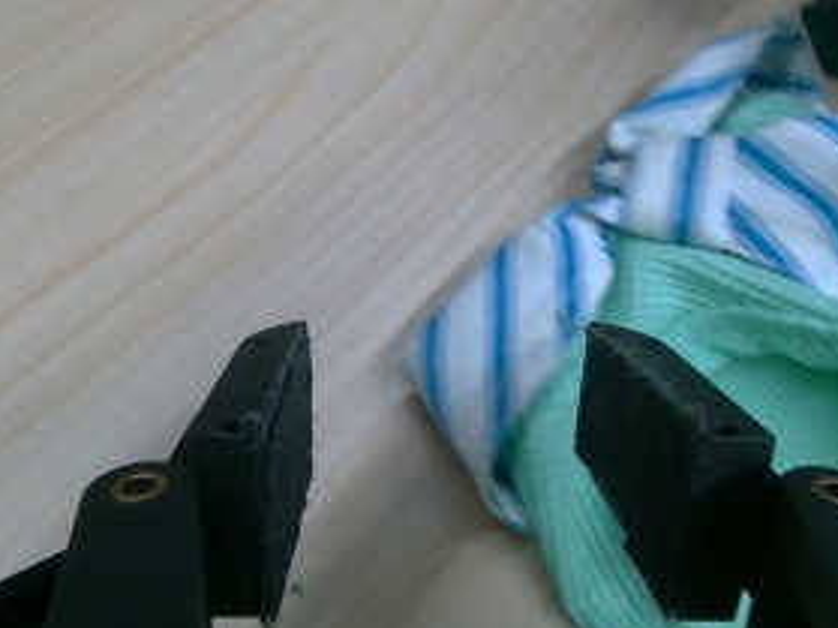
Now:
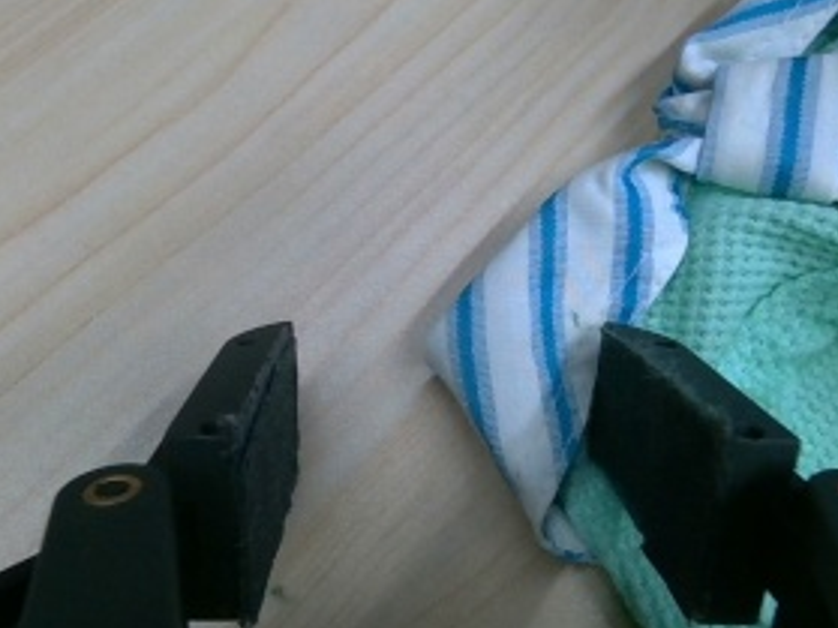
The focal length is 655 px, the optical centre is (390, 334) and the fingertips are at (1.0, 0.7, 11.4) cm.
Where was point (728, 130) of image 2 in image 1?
[641, 191]
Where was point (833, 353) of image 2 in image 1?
[724, 375]
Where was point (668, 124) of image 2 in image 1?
[598, 187]
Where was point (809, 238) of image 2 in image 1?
[701, 280]
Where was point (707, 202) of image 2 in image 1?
[626, 248]
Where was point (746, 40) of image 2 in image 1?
[660, 121]
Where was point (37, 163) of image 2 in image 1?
[88, 216]
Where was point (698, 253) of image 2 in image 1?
[620, 290]
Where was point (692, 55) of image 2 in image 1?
[618, 132]
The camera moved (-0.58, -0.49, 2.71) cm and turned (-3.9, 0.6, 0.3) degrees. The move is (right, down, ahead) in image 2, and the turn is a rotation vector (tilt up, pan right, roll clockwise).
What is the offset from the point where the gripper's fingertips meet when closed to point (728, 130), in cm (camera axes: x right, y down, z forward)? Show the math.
Match in image 1: (641, 191)
Lens distortion: small
Without the rotation = (641, 191) rotated by (3.9, -0.6, -0.3) degrees = (637, 143)
Parallax in x = 637 - 728 = -91 px
Pixels from centre = 637 - 390 = 247 px
Depth = (focal length * move right - pixels from centre * move ahead) / parallax = (655 * (-0.58) - 247 * 2.71) / (-91) = (-379.9 - 669.37) / (-91) = -1049.27 / (-91) = 11.5 cm
Right of the camera = (x - centre x) * depth / focal length = (728 - 390) * 11.5 / 655 = 5.9 cm
Down from the camera = (y - centre y) * depth / focal length = (130 - 334) * 11.5 / 655 = -3.6 cm
From the fingertips = (right, down, depth) - fingertips = (5.9, -3.6, 11.5) - (1.0, 0.7, 11.4) = (4.9, -4.3, 0.1) cm
Would closing now pinch that exact spot? no
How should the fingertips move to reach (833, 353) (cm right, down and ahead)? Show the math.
Match in image 1: (724, 375)
Lens distortion: small
Without the rotation = (724, 375) rotated by (3.9, -0.6, -0.3) degrees = (715, 329)
Parallax in x = 715 - 833 = -118 px
Pixels from centre = 715 - 390 = 325 px
Depth = (focal length * move right - pixels from centre * move ahead) / parallax = (655 * (-0.58) - 325 * 2.71) / (-118) = (-379.9 - 880.75) / (-118) = -1260.65 / (-118) = 10.7 cm
Right of the camera = (x - centre x) * depth / focal length = (833 - 390) * 10.7 / 655 = 7.2 cm
Down from the camera = (y - centre y) * depth / focal length = (353 - 334) * 10.7 / 655 = 0.3 cm
From the fingertips = (right, down, depth) - fingertips = (7.2, 0.3, 10.7) - (1.0, 0.7, 11.4) = (6.2, -0.4, -0.7) cm
Would closing now pinch that exact spot? no
